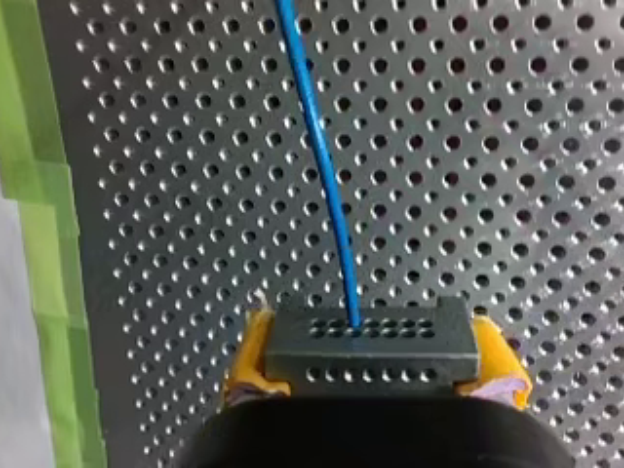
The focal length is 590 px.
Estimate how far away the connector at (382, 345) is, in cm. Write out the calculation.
Real size ≈ 3.9 cm
Endpoints: (268, 345), (476, 345)
Size in pixels = 476 - 268 = 208 px
Depth = focal length × real size / size in pixels = 590 × 3.9 / 208 = 11.1 cm
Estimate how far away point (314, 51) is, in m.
0.31
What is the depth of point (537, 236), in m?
0.33
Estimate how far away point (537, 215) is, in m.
0.32
